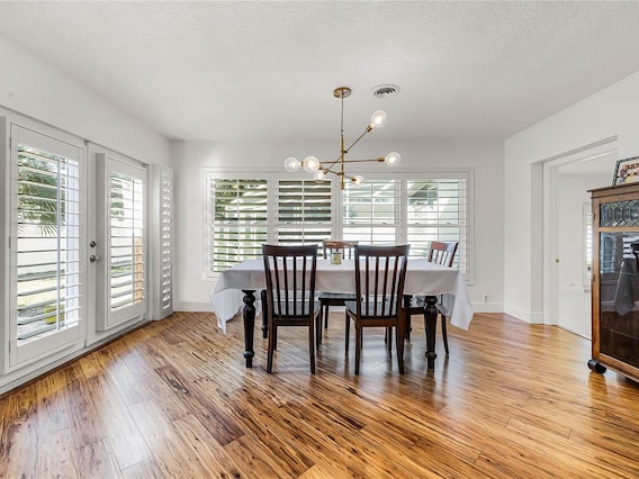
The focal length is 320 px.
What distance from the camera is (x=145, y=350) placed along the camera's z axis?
312cm

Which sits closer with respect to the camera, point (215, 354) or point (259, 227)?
point (215, 354)

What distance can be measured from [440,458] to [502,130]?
13.0ft

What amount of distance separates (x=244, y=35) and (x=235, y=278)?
69.3 inches

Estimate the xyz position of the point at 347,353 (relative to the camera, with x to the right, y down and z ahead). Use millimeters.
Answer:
(256, 1051, 2943)

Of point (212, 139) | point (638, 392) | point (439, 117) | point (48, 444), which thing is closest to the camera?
point (48, 444)

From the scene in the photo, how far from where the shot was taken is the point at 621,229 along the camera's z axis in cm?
234

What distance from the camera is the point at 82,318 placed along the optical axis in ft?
9.72

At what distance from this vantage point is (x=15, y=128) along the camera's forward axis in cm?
232

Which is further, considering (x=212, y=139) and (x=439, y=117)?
(x=212, y=139)

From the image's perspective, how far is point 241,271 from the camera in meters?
2.61

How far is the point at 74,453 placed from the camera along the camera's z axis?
163cm

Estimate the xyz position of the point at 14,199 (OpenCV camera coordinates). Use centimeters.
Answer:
(-216, -28, 230)

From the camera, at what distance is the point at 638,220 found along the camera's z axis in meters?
2.22

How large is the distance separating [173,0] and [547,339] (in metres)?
4.33

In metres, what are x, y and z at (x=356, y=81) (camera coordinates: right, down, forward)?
(0.32, -1.38, 2.79)

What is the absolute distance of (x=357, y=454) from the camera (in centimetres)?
161

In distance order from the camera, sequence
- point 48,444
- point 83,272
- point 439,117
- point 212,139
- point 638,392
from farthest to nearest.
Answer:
point 212,139, point 439,117, point 83,272, point 638,392, point 48,444

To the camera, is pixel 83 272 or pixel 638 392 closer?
pixel 638 392

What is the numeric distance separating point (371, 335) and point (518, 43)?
9.39ft

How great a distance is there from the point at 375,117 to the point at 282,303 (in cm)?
170

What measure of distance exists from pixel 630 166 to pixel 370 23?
7.95 ft

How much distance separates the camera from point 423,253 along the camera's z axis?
463 centimetres
